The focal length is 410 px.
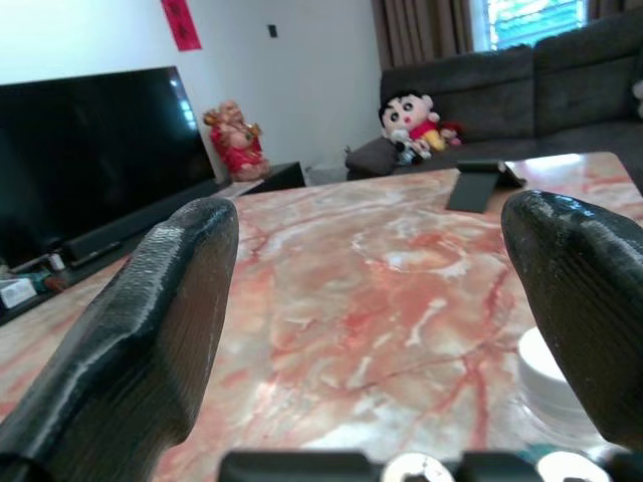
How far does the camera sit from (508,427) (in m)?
0.253

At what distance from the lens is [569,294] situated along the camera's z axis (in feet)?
0.245

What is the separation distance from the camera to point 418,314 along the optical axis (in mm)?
385

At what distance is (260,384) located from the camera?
35.3 cm

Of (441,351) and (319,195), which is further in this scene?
(319,195)

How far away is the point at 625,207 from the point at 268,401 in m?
0.463

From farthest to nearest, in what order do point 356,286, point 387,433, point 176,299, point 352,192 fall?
1. point 352,192
2. point 356,286
3. point 387,433
4. point 176,299

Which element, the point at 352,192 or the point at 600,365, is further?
the point at 352,192

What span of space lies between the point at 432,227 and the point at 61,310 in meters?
0.602

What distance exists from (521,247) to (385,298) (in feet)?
1.125

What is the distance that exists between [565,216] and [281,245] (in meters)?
0.589

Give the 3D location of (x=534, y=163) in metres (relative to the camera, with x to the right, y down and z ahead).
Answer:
(0.376, -0.129, 0.708)

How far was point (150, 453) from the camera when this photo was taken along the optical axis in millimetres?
64

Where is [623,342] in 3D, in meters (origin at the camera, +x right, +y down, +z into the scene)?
(0.047, 0.017, 0.063)

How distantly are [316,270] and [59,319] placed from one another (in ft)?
1.373

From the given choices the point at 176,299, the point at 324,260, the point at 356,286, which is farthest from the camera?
the point at 324,260

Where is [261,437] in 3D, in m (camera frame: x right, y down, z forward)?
(-0.043, 0.148, 0.298)

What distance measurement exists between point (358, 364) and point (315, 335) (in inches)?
2.55

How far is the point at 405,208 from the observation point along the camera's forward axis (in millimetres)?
666

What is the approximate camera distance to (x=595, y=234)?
0.069m

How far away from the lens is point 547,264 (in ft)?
0.264

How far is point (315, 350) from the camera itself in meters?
0.376
